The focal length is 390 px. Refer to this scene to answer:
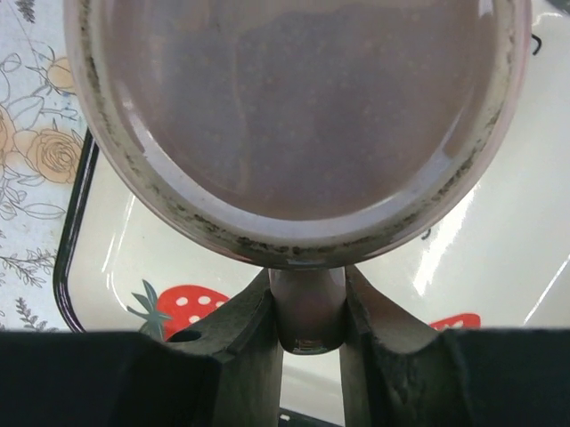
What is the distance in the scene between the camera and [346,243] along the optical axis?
7.6 centimetres

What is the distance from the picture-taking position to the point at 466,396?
0.105ft

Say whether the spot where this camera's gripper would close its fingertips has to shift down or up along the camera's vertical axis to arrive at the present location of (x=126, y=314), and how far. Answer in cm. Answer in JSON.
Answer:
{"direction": "down", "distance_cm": 3.5}

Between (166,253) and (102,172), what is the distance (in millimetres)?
51

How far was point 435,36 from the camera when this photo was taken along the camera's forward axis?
6.3 cm

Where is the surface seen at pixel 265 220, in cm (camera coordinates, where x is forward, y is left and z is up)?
(7.7, 0.4, -0.1)

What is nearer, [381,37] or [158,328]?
[381,37]

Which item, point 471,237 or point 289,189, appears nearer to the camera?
point 289,189

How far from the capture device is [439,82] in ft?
0.22

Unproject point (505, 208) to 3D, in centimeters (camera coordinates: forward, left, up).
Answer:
(18.8, -11.3, 0.2)

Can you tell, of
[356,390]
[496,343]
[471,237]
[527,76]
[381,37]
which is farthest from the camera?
[471,237]

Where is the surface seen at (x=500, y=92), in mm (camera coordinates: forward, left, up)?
(65, -38, 21)

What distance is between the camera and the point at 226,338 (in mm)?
74

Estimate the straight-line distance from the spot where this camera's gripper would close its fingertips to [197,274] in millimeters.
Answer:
83

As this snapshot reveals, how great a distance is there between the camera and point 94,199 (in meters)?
0.19

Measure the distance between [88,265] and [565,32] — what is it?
25.4 centimetres

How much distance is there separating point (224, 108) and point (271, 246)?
28 millimetres

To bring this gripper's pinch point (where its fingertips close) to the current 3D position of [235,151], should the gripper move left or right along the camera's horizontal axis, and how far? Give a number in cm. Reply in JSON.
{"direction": "left", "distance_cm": 2.0}

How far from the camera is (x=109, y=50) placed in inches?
2.65

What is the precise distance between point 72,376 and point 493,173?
196mm

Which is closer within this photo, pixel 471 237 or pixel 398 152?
pixel 398 152

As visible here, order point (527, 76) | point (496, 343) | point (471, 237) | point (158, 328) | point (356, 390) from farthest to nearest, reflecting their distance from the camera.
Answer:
point (158, 328) > point (471, 237) > point (527, 76) > point (356, 390) > point (496, 343)

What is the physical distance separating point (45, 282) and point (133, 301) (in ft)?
0.16

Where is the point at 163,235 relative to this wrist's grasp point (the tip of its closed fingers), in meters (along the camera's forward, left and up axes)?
(0.053, 0.072, 0.009)

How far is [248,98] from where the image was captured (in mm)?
70

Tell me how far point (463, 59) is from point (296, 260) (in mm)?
48

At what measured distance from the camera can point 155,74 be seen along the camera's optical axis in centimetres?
7.0
